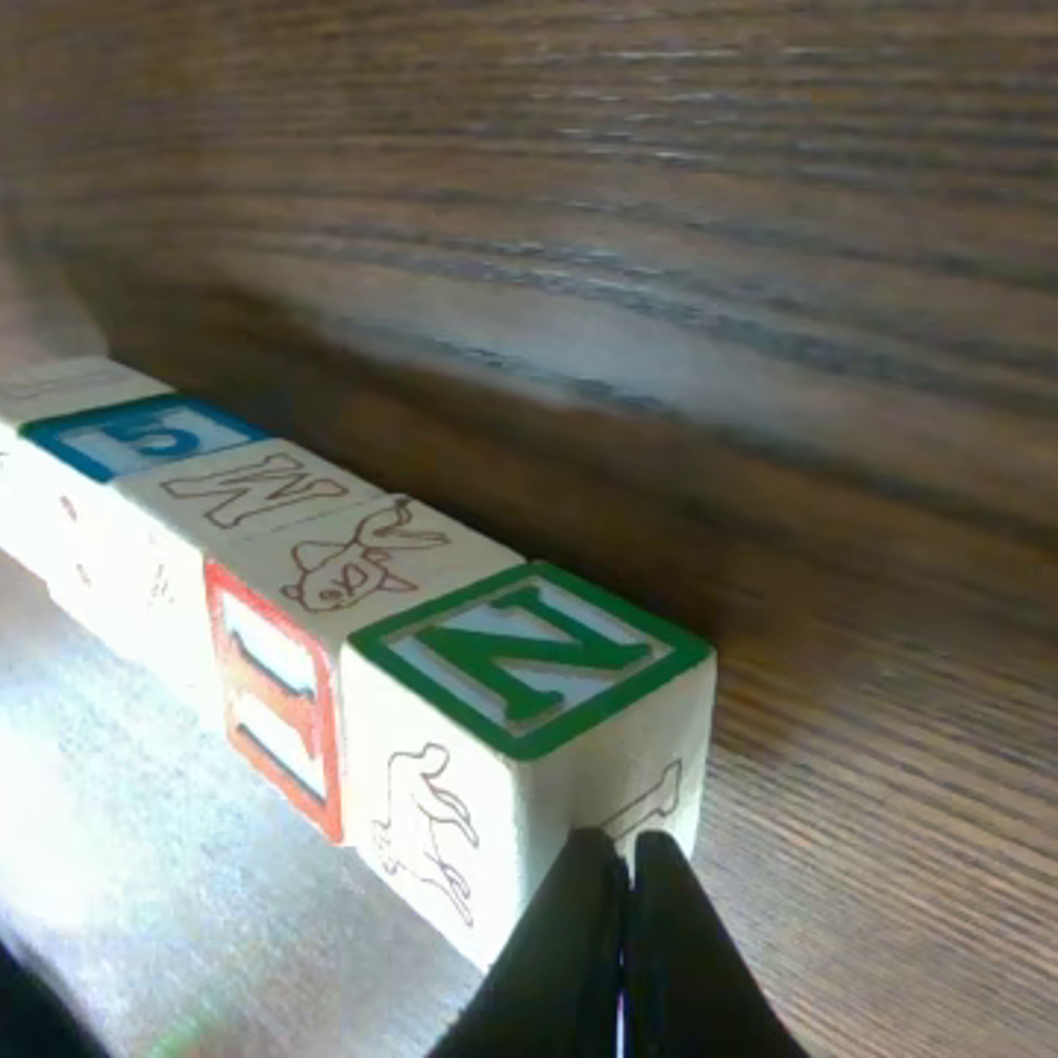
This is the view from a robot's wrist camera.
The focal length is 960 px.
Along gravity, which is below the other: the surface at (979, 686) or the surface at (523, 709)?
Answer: The surface at (979, 686) is lower.
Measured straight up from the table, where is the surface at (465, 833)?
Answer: It's 36 millimetres up.
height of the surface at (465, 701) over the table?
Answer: It's 33 millimetres up.
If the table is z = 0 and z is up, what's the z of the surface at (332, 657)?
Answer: It's 35 millimetres up.
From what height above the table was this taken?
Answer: It's 87 millimetres up.
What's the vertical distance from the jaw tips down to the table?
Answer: I'd estimate 29 millimetres.
